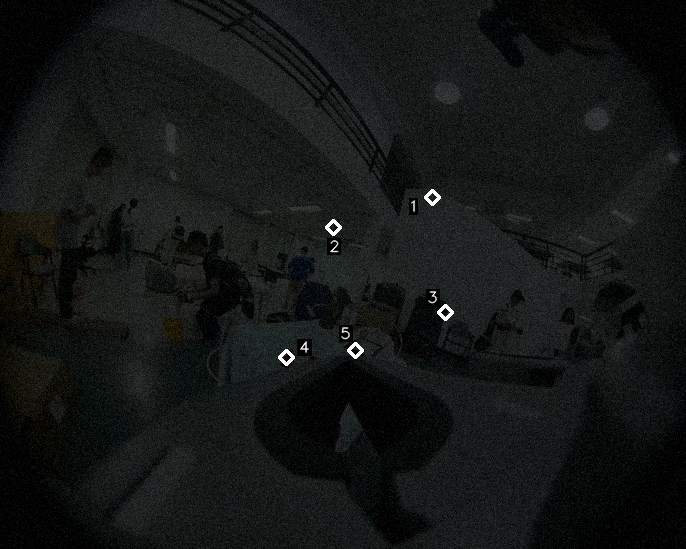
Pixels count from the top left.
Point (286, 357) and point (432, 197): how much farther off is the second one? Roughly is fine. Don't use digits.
Two hundred eighty-four centimetres
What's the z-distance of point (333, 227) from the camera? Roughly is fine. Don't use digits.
Five hundred thirty-four centimetres
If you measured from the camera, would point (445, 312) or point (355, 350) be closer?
Point (355, 350)
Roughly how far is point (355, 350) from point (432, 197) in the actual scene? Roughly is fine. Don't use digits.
Four hundred centimetres
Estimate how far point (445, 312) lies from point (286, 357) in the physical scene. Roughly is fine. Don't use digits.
Two hundred seventy centimetres
